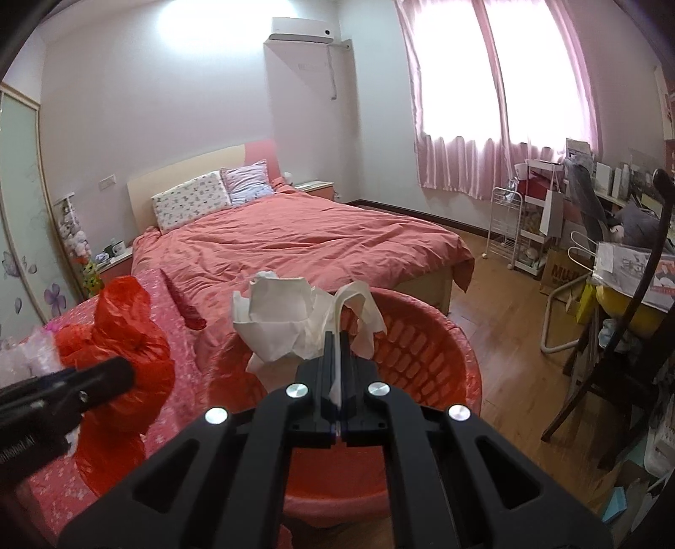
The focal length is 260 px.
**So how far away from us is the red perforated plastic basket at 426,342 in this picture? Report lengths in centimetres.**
~29.2 cm

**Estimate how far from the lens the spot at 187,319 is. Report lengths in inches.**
~22.4 in

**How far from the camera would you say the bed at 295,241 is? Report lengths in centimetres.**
~122.2 cm

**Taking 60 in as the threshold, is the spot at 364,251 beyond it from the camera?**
no

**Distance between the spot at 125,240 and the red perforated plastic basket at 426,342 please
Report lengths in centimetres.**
~263.3 cm

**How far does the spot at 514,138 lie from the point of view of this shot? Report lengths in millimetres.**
~1462 mm

